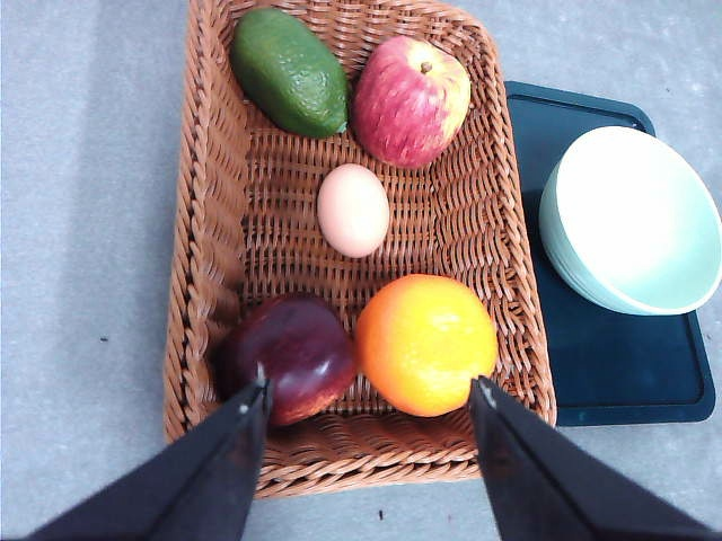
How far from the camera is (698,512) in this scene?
0.363m

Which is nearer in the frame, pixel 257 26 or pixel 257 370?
pixel 257 370

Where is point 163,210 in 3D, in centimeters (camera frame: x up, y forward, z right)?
(3.6, 31.0, -12.8)

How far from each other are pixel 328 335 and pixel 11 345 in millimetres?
166

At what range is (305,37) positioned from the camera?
0.985 feet

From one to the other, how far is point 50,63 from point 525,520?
0.363 meters

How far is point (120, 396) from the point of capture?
273 mm

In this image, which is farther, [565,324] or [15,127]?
[565,324]

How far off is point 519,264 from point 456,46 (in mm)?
167

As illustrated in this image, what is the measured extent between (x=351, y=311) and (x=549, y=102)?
0.868ft

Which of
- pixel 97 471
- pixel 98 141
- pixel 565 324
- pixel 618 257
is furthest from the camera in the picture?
pixel 618 257

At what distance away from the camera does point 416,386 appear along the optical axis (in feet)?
0.845

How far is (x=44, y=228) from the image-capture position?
0.942 feet

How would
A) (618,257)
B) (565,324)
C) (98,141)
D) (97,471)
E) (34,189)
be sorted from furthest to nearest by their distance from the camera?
1. (618,257)
2. (565,324)
3. (98,141)
4. (34,189)
5. (97,471)

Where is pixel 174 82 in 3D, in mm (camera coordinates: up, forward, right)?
(123, 339, -132)

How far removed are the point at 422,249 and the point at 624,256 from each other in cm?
17.1

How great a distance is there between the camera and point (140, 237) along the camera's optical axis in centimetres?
30.2

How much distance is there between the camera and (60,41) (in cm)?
32.4

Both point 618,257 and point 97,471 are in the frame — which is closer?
point 97,471

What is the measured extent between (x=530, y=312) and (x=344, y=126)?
0.161m

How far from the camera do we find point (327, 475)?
0.231m

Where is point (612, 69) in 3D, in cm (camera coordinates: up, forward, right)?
(18.8, 48.4, 22.2)

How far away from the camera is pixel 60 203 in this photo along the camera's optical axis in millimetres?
294
